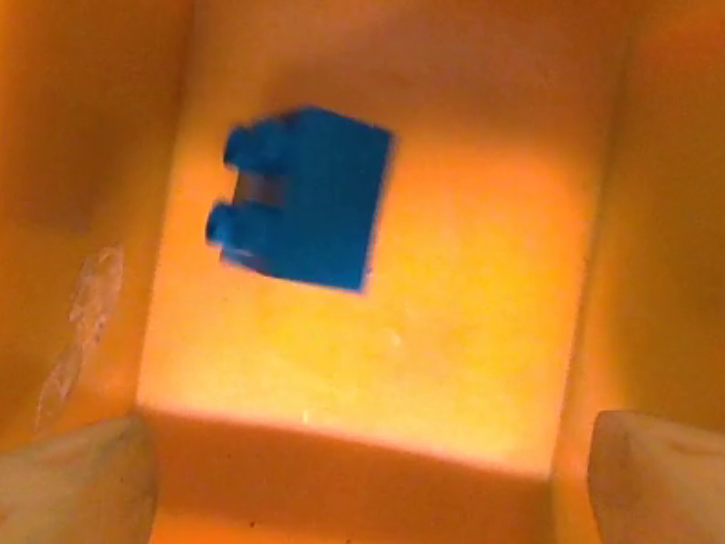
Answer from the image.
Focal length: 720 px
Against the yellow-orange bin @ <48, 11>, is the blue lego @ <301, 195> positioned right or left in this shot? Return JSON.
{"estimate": "right"}
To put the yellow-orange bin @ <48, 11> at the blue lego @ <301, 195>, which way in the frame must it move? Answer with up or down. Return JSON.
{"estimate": "down"}
